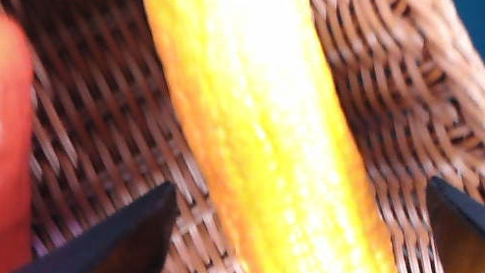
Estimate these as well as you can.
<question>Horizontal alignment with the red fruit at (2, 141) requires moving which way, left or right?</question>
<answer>Left</answer>
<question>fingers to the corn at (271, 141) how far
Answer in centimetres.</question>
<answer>1.9 centimetres</answer>
